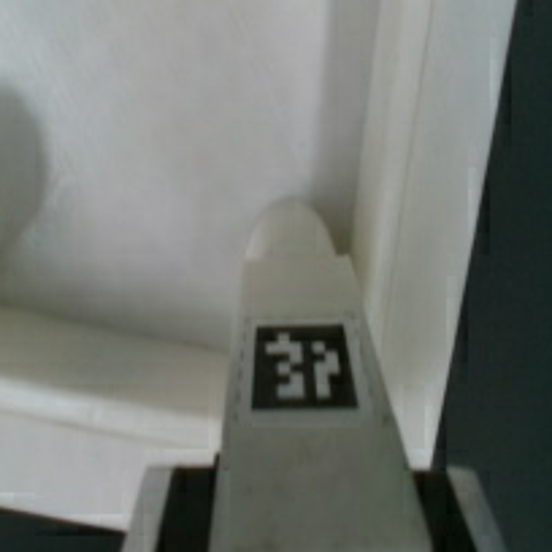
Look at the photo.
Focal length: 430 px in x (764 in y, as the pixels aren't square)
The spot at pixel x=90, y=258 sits 0.149 m from the camera.
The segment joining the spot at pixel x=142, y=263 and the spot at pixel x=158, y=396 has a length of 0.028 m.
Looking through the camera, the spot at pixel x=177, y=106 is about 0.139 m away.
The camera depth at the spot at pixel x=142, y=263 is 0.150 m.
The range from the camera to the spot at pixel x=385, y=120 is 0.118 m.
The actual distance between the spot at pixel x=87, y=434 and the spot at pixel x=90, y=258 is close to 0.035 m.
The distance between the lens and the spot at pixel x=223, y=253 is 0.149 m.
